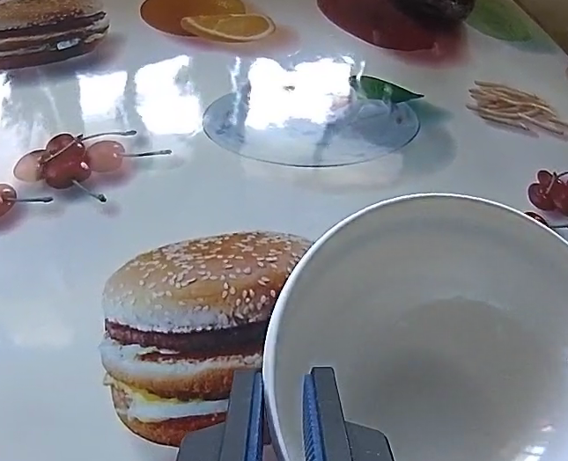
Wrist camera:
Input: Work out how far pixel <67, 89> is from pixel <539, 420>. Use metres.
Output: around 0.247 m
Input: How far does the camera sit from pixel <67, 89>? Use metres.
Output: around 0.247 m
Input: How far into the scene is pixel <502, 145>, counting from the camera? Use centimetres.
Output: around 27.9 cm
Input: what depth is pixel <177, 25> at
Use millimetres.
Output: around 294 mm
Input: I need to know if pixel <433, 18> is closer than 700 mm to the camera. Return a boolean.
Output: true
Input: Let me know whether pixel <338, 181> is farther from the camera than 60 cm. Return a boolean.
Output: false
